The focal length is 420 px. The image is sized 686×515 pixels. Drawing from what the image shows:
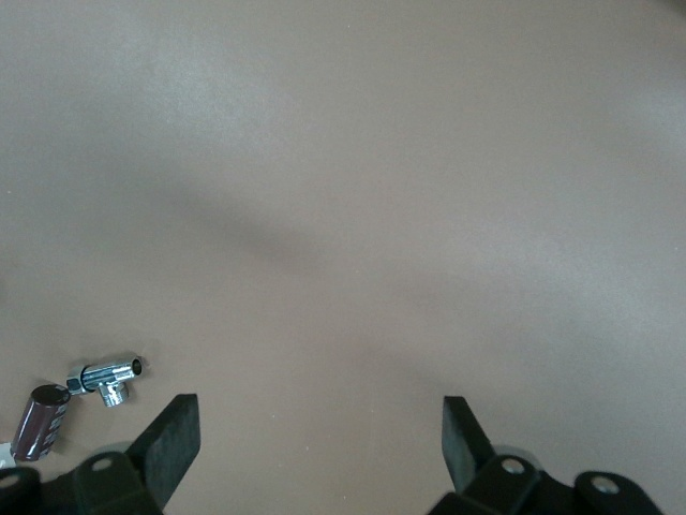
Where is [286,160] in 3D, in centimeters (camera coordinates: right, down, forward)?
(-4.8, -8.2, 33.5)

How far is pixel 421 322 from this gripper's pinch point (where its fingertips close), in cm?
20.0

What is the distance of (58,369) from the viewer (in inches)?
14.72

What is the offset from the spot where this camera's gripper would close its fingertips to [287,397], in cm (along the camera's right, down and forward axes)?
(-4.2, 5.7, 20.3)

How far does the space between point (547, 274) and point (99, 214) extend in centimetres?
37.7

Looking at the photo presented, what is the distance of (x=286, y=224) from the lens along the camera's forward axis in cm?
34.3

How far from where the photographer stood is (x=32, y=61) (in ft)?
1.092

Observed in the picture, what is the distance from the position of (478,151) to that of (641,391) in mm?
246

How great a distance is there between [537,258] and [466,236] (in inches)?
2.38

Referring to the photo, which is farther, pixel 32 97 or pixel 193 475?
pixel 193 475

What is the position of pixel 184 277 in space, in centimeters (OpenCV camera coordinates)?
(-13.8, 1.3, 35.4)

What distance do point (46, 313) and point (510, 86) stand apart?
1.429 feet

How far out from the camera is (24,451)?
1.182ft

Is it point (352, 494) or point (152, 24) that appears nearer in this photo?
point (152, 24)

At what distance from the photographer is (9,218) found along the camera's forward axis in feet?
1.161

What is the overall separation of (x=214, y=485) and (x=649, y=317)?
1.341 ft

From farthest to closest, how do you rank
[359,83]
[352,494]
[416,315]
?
1. [352,494]
2. [416,315]
3. [359,83]

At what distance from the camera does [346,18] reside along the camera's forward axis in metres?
0.316

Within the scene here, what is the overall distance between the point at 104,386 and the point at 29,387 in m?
0.085

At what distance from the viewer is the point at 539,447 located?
1.189ft

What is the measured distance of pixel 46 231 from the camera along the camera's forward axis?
1.161 ft

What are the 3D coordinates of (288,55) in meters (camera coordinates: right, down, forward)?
(-0.045, -0.161, 0.322)

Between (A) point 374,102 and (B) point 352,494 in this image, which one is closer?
(A) point 374,102

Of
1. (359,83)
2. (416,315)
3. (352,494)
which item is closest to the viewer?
(359,83)

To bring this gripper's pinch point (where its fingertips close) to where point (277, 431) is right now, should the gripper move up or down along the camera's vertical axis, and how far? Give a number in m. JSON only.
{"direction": "down", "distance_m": 0.090}

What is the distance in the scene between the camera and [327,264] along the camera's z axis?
34.6cm

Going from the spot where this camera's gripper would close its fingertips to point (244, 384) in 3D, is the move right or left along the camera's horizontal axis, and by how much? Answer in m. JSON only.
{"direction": "left", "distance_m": 0.080}
